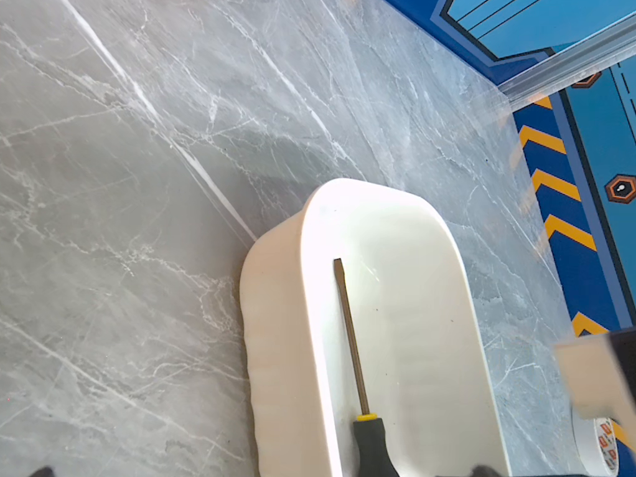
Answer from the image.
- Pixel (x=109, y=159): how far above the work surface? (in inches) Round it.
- Approx. 0 inches
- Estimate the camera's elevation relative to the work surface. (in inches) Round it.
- Approx. 7 inches
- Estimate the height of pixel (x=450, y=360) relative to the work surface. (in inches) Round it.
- Approx. 2 inches
